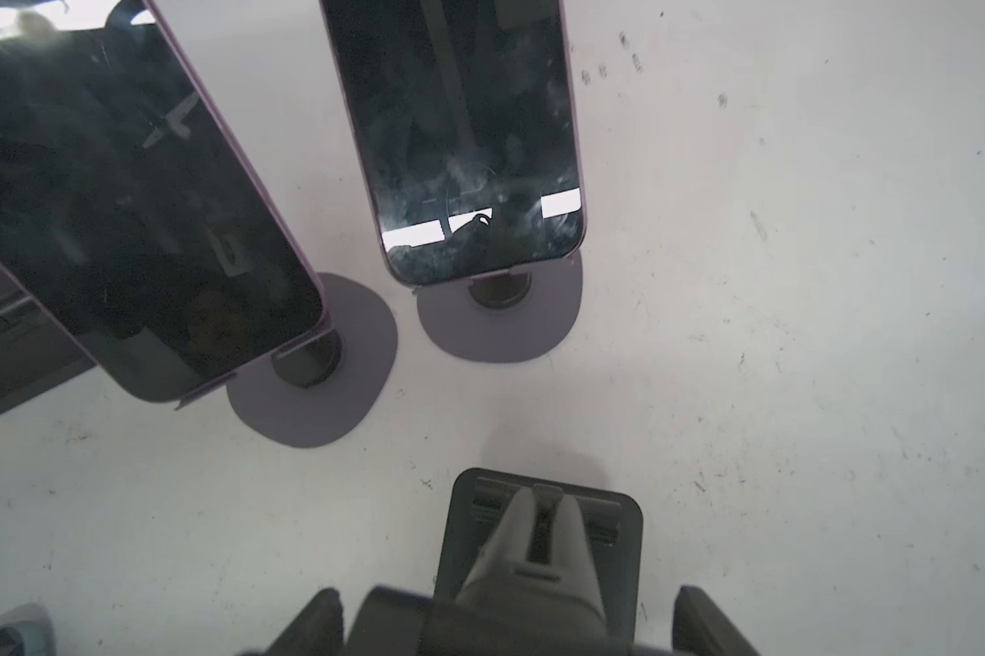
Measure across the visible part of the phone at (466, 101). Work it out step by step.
True span ≈ 6.9 cm
Edges: (350, 117), (569, 88)
Span in pixels = √((569 - 350)² + (117 - 88)²) = 221 px
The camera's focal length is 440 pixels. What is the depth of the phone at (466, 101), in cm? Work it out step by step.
Distance = focal length · true span / span in pixels = 440 · 6.9 / 221 = 13.7 cm
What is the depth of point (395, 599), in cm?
6.8
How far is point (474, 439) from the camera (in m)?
0.200
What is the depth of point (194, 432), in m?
0.215
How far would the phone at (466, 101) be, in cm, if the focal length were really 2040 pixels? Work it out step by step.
Distance = focal length · true span / span in pixels = 2040 · 6.9 / 221 = 63.7 cm
